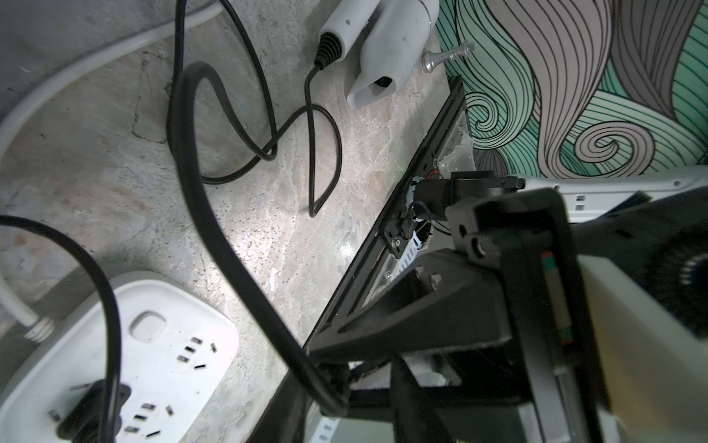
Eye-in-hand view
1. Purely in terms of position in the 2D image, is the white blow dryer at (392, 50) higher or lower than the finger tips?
higher
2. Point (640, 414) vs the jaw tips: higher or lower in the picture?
lower
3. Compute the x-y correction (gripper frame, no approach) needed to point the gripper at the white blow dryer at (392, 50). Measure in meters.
right: 0.045 and up: 0.125
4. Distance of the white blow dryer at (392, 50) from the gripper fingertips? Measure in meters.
0.281
